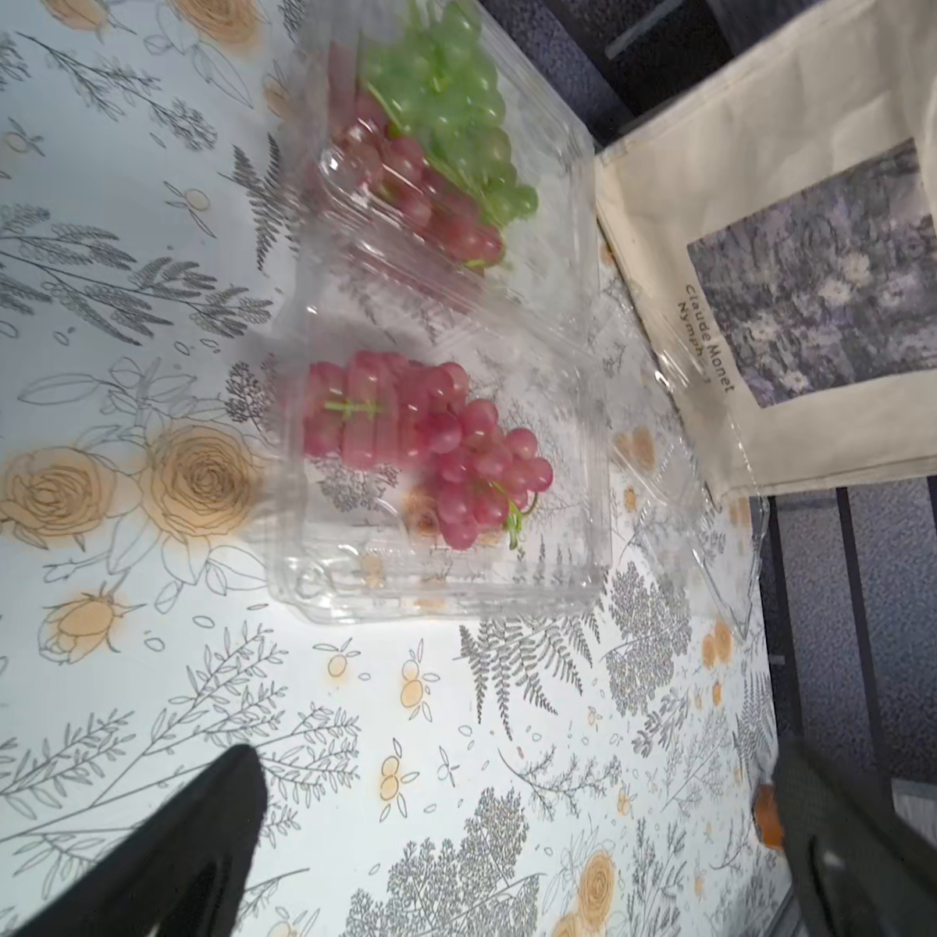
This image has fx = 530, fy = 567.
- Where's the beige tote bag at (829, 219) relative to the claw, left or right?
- Right!
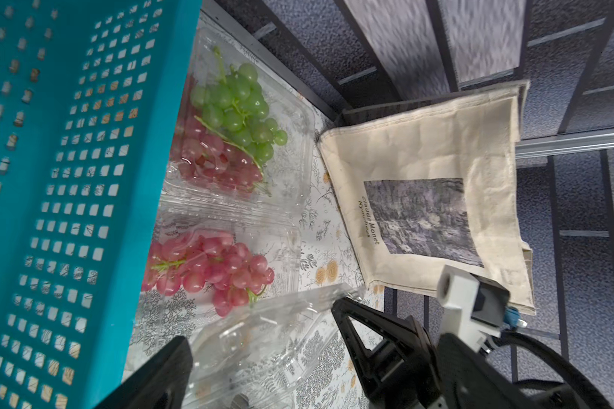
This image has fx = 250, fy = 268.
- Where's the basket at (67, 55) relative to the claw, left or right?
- Left!
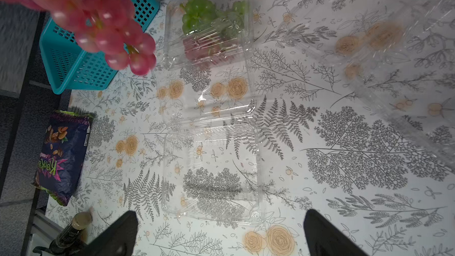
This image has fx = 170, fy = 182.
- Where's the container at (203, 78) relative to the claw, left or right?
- Left!
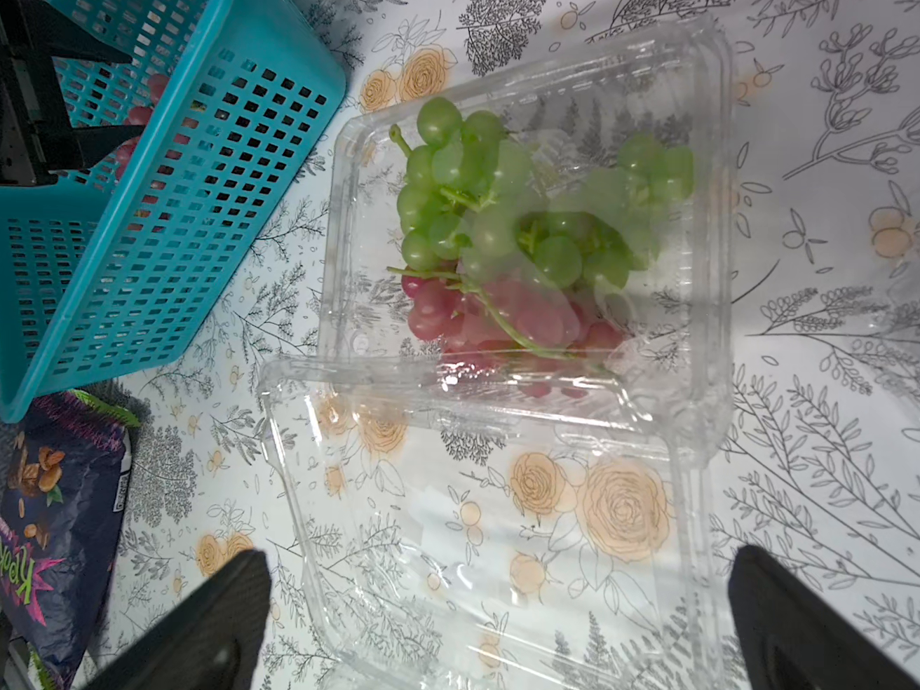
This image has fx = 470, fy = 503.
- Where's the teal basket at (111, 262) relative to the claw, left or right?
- Left!
